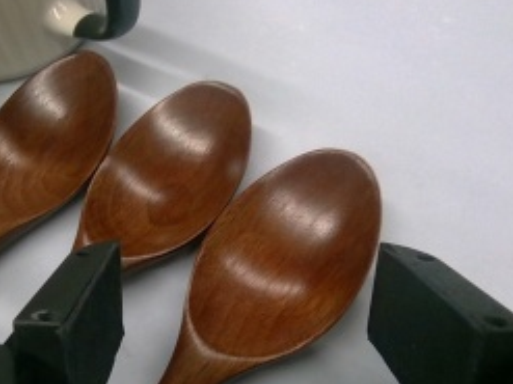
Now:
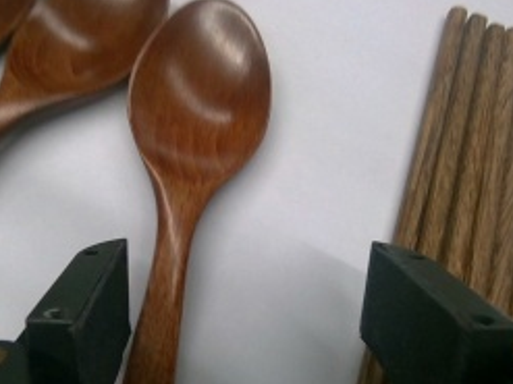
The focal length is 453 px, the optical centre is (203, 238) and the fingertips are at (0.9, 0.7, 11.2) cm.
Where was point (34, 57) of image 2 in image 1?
[108, 210]
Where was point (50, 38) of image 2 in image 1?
[123, 190]
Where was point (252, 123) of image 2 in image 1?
[337, 294]
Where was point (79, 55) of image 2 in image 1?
[156, 207]
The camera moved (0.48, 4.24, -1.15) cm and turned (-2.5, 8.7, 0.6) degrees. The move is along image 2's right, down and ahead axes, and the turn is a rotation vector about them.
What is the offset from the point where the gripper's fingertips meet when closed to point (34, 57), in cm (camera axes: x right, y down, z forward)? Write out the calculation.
Same point in image 1: (108, 210)
Lens distortion: small
Without the rotation = (108, 210) rotated by (2.5, -8.7, -0.6) degrees = (32, 190)
Shift in y = 190 - 57 = 133 px
Pixels from centre = 190 - 238 = -48 px
Depth = (focal length * move down - pixels from centre * move ahead) / shift = (453 * 4.24 - (-48) * (-1.15)) / 133 = (1920.72 - 55.2) / 133 = 1865.52 / 133 = 14.0 cm
Right of the camera = (x - centre x) * depth / focal length = (34 - 203) * 14.0 / 453 = -5.2 cm
Down from the camera = (y - centre y) * depth / focal length = (57 - 238) * 14.0 / 453 = -5.6 cm
From the fingertips = (right, down, depth) - fingertips = (-5.2, -5.6, 14.0) - (0.9, 0.7, 11.2) = (-6.1, -6.3, 2.8) cm
Between the fingers? no
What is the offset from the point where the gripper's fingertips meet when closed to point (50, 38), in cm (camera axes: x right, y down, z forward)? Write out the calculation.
Same point in image 1: (123, 190)
Lens distortion: small
Without the rotation = (123, 190) rotated by (2.5, -8.7, -0.6) degrees = (48, 169)
Shift in y = 169 - 38 = 131 px
Pixels from centre = 169 - 238 = -69 px
Depth = (focal length * move down - pixels from centre * move ahead) / shift = (453 * 4.24 - (-69) * (-1.15)) / 131 = (1920.72 - 79.35) / 131 = 1841.37 / 131 = 14.1 cm
Right of the camera = (x - centre x) * depth / focal length = (50 - 203) * 14.1 / 453 = -4.8 cm
Down from the camera = (y - centre y) * depth / focal length = (38 - 238) * 14.1 / 453 = -6.2 cm
From the fingertips = (right, down, depth) - fingertips = (-4.8, -6.2, 14.1) - (0.9, 0.7, 11.2) = (-5.7, -6.9, 2.9) cm
Between the fingers? no
